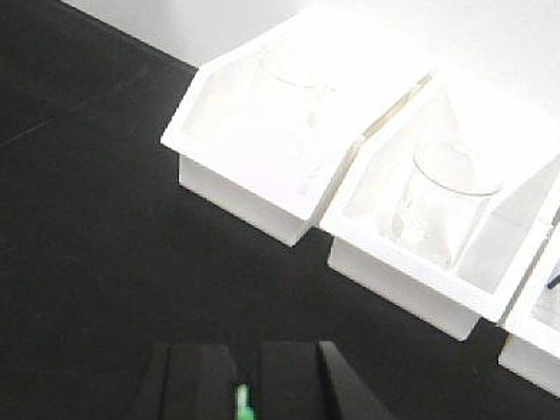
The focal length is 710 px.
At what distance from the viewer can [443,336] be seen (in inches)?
23.41

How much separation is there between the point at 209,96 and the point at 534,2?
303 millimetres

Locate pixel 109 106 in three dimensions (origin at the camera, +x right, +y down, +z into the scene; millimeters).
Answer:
(-182, -111, 747)

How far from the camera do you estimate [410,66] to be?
0.728m

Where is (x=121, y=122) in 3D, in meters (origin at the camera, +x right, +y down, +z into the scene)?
(-0.166, -0.091, 0.728)

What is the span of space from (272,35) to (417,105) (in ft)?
0.537

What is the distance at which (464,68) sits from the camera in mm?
707

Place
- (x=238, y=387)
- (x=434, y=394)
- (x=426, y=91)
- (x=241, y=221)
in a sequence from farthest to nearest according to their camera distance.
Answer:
(x=426, y=91)
(x=241, y=221)
(x=434, y=394)
(x=238, y=387)

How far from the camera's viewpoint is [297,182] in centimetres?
70.5

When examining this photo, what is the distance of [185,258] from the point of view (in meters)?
0.593

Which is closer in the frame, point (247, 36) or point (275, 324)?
point (275, 324)

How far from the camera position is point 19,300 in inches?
20.37

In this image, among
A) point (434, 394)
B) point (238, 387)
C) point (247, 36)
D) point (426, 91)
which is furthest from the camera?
point (247, 36)

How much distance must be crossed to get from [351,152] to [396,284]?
11.5cm

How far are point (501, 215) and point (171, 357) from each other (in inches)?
24.50

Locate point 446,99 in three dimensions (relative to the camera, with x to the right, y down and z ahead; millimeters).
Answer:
(164, -109, 711)

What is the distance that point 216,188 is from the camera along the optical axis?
64.0cm

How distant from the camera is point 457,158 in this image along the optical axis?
2.277 ft

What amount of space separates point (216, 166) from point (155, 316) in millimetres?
143

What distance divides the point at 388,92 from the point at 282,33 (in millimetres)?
124

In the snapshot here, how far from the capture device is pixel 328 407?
10.2cm

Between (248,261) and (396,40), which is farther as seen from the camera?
(396,40)

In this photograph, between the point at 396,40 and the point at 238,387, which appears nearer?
the point at 238,387
